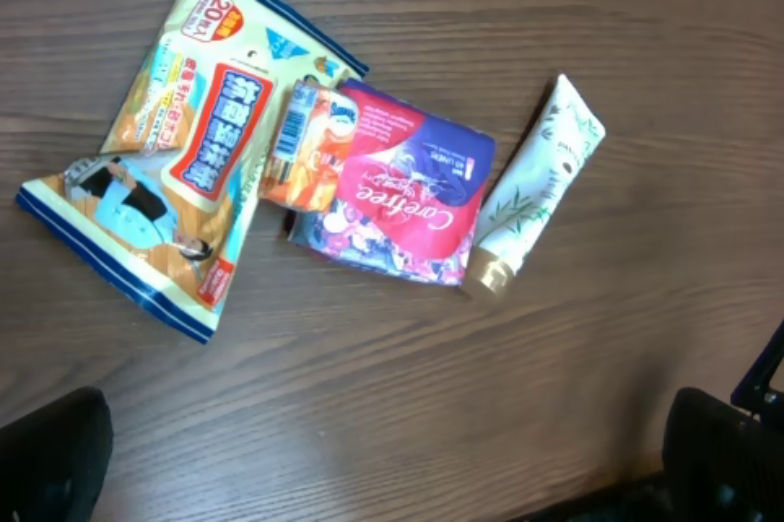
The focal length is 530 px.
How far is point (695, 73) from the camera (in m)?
0.566
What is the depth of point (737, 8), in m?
0.588
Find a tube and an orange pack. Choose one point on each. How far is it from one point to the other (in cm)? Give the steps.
Tube: at (531, 187), depth ≈ 44.4 cm
Orange pack: at (303, 150), depth ≈ 31.1 cm
Gap across the image ≈ 17.3 cm
Depth gap = 44.4 − 31.1 = 13.3 cm
Distance = √(gap across the image² + depth gap²) = √(17.3² + 13.3²) = 21.8 cm
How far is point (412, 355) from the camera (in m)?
0.447
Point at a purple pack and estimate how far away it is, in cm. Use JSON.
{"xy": [400, 199], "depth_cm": 36.9}
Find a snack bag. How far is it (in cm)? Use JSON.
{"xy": [173, 166], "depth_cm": 34.0}
